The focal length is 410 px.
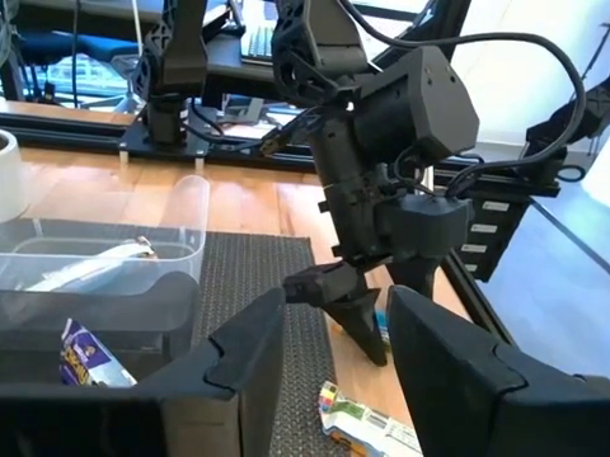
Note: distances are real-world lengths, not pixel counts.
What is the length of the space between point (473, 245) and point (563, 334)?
1.400 metres

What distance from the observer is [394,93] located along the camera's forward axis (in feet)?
0.974

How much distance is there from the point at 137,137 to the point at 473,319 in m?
0.513

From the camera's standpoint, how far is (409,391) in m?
0.090

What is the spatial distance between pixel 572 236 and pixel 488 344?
3.017 meters

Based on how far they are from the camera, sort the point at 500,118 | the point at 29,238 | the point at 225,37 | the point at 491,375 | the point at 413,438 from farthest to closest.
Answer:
the point at 500,118, the point at 225,37, the point at 29,238, the point at 413,438, the point at 491,375

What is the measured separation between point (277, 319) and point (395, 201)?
249 mm

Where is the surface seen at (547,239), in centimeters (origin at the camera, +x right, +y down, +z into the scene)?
(145.4, 6.5, 252.8)

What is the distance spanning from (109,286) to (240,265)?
162 mm

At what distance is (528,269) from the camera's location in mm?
2197

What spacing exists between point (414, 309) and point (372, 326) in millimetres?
261

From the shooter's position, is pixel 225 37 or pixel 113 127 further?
pixel 225 37

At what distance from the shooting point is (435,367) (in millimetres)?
77

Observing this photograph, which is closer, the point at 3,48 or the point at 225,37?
the point at 3,48

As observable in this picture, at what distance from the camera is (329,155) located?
32.8 cm

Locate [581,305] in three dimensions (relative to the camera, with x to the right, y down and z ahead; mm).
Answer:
(1321, 368, 2011)

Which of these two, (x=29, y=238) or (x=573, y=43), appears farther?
(x=573, y=43)

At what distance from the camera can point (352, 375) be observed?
0.340m

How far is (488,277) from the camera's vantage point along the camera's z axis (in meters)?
0.789

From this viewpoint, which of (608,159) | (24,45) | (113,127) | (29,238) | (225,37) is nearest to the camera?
(29,238)

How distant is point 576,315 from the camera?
6.346 ft

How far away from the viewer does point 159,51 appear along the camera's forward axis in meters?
0.516

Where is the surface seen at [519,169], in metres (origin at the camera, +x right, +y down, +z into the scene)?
(0.364, -0.101, 0.715)
